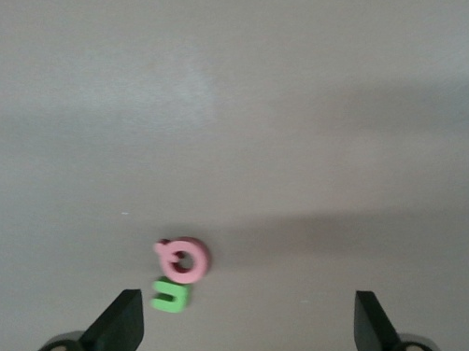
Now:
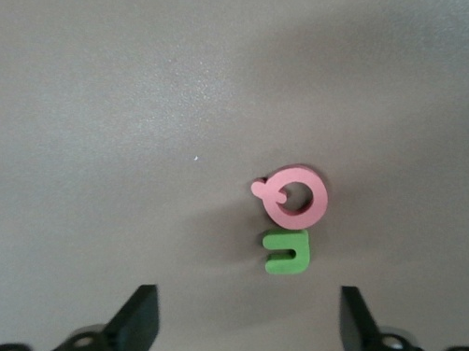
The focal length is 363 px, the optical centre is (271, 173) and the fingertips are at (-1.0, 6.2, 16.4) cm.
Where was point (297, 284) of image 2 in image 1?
[171, 320]
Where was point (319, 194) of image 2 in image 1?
[201, 264]
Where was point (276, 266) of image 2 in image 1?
[159, 304]
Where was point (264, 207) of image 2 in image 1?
[160, 261]
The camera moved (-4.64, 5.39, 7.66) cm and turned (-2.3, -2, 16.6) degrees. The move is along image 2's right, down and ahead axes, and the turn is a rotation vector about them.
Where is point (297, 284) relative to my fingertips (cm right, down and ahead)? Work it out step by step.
In image 1: (171, 320)
Lens distortion: small
Without the rotation = (171, 320) rotated by (2.3, 2, -16.6) degrees = (229, 323)
Shift in x = 229 - 297 = -68 px
Pixels from centre = 229 - 271 = -42 px
Depth = (focal length · move right - pixels from centre · move ahead) / shift = (363 · (-4.64) - (-42) · 7.66) / (-68) = (-1684.32 - (-321.72)) / (-68) = -1362.6 / (-68) = 20.0 cm
Right of the camera = (x - centre x) · depth / focal length = (297 - 271) · 20.0 / 363 = 1.4 cm
Down from the camera = (y - centre y) · depth / focal length = (284 - 173) · 20.0 / 363 = 6.1 cm
From the fingertips = (right, down, depth) - fingertips = (1.4, 6.1, 20.0) - (-1.0, 6.2, 16.4) = (2.4, -0.1, 3.6) cm
Between the fingers? no
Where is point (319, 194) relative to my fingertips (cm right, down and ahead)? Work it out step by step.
In image 1: (201, 264)
Lens distortion: small
Without the rotation = (201, 264) rotated by (2.3, 2, -16.6) degrees = (241, 263)
Shift in x = 241 - 319 = -78 px
Pixels from centre = 241 - 271 = -30 px
Depth = (focal length · move right - pixels from centre · move ahead) / shift = (363 · (-4.64) - (-30) · 7.66) / (-78) = (-1684.32 - (-229.8)) / (-78) = -1454.52 / (-78) = 18.6 cm
Right of the camera = (x - centre x) · depth / focal length = (319 - 271) · 18.6 / 363 = 2.5 cm
Down from the camera = (y - centre y) · depth / focal length = (194 - 173) · 18.6 / 363 = 1.1 cm
From the fingertips = (right, down, depth) - fingertips = (2.5, 1.1, 18.6) - (-1.0, 6.2, 16.4) = (3.5, -5.1, 2.2) cm
Between the fingers? no
